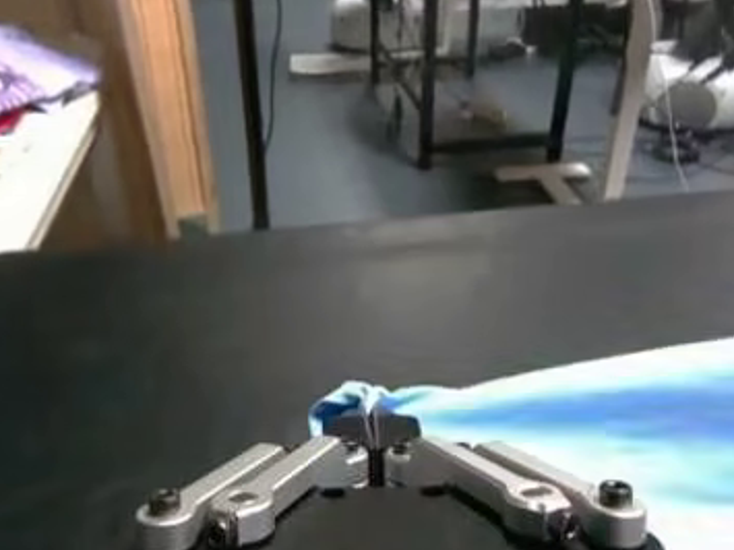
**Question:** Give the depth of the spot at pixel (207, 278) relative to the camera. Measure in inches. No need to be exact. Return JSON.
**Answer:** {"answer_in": 19}

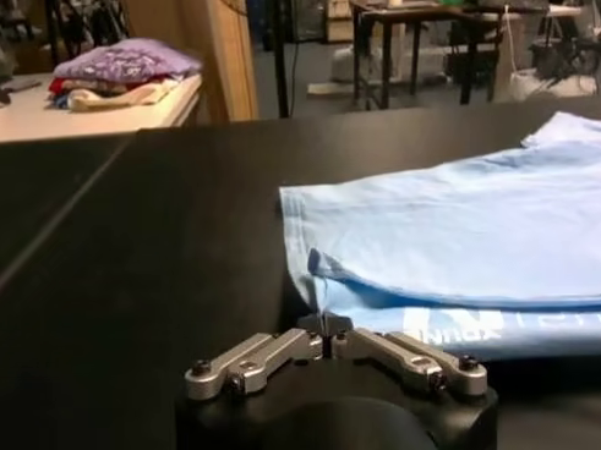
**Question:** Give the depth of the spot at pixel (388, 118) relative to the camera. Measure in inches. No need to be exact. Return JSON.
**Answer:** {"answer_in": 25}

